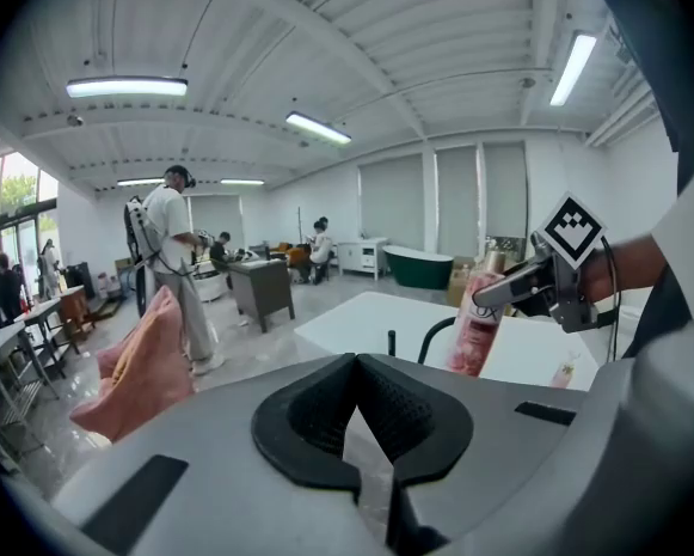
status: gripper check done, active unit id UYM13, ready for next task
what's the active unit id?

UYM13

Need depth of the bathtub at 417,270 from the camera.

About 3.04 m from the camera.

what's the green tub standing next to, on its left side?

a white cabinet

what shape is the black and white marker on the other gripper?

it's a square turned on its corner, so it looks like a diamond.

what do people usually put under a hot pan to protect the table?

a trivet

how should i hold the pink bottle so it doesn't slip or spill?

grip it firmly around the body without squeezing too hard, and keep it upright.

